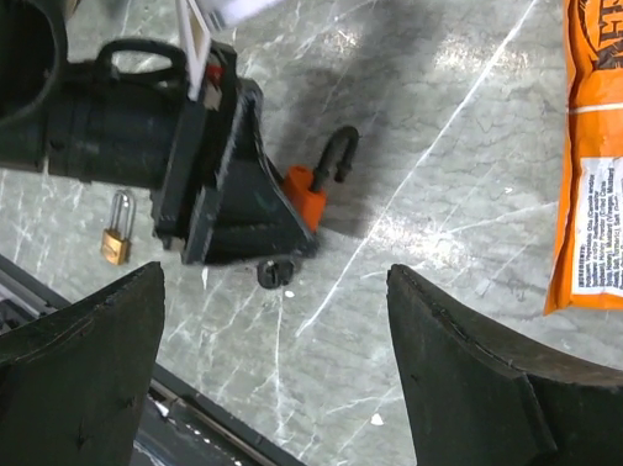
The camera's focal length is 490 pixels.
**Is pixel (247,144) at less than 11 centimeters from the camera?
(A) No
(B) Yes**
(A)

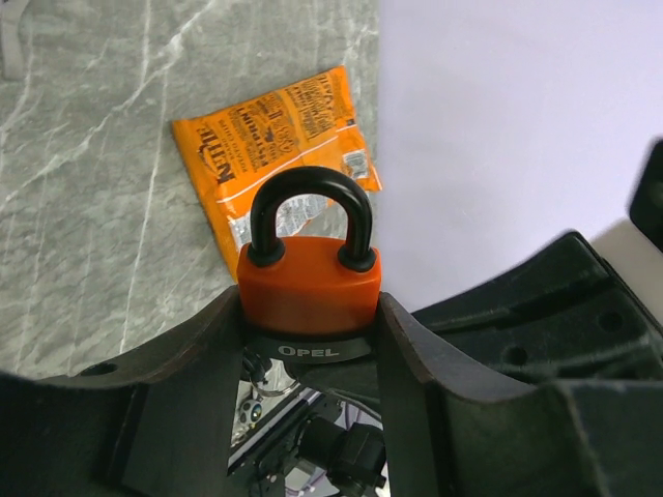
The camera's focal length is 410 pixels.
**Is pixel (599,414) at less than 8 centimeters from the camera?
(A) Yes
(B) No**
(A)

